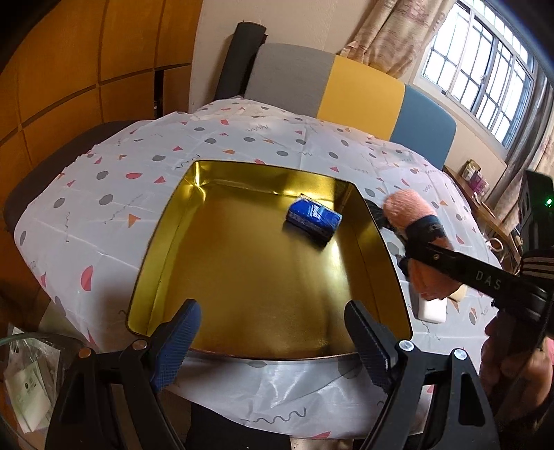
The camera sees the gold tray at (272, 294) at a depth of 9.5 inches.
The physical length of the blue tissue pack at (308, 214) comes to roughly 2.9 inches.
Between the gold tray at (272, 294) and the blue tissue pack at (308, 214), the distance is 4.9 inches.
